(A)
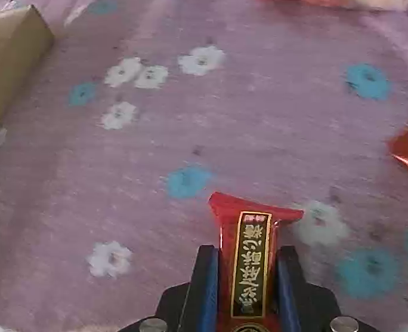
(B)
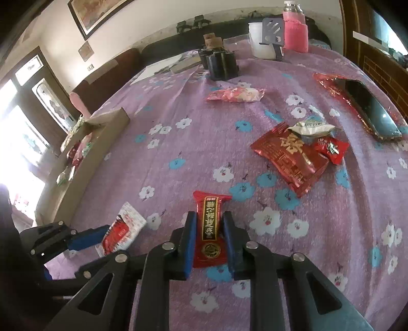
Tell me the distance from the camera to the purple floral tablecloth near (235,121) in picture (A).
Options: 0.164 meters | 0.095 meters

0.164 meters

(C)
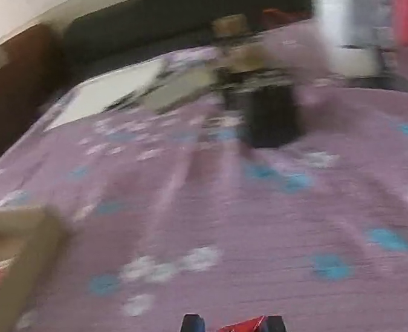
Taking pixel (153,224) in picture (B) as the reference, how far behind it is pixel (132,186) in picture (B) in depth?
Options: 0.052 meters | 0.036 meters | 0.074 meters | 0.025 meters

0.036 meters

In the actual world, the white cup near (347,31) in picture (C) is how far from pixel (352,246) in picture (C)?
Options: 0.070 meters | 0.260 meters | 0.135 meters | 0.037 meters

0.260 meters

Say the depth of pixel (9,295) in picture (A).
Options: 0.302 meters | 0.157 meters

0.157 meters

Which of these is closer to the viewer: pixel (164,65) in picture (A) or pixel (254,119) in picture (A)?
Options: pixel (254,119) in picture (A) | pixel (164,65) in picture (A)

pixel (254,119) in picture (A)

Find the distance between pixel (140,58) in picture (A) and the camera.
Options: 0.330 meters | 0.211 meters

0.211 meters

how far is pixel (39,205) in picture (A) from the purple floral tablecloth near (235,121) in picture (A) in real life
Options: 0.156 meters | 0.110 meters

0.110 meters

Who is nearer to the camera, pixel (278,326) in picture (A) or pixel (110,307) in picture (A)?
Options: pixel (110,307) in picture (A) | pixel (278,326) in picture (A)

pixel (278,326) in picture (A)

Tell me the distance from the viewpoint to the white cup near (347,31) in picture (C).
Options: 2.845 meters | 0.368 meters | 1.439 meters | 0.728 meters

0.368 meters

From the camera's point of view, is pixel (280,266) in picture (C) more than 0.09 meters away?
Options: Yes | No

Yes

